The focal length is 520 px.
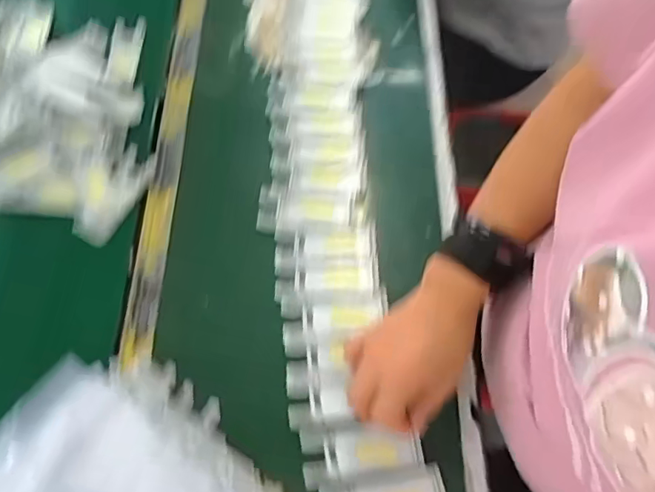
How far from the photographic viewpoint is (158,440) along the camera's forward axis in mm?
420

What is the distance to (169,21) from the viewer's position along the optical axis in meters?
1.10

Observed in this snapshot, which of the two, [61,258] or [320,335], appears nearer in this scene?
[320,335]

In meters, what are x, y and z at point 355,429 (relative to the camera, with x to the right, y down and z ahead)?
(0.026, 0.169, 0.479)

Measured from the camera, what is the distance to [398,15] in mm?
903

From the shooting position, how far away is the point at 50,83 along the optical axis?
638 millimetres

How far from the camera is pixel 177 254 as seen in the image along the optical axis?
596 mm

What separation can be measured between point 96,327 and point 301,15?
48.6 cm

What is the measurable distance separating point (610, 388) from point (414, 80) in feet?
1.71

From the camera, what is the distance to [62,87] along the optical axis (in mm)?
640

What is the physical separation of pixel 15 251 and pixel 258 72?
0.37 m

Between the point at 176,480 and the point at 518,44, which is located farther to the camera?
the point at 518,44

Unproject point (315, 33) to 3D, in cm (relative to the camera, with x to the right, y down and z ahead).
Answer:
(-1.7, -28.7, 70.3)

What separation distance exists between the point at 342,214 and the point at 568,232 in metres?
0.32

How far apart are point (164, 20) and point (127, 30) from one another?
16.58 inches

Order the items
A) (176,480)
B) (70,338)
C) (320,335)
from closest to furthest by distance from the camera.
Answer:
(176,480)
(320,335)
(70,338)

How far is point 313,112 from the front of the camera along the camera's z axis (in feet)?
2.09

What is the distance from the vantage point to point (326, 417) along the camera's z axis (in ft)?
1.58

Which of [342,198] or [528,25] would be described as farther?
[528,25]

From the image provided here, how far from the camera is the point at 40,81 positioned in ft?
2.09

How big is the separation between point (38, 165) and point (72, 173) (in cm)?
3.7

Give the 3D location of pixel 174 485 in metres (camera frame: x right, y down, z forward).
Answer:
(-0.119, 0.186, 0.403)

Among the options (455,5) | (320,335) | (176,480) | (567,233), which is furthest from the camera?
(455,5)
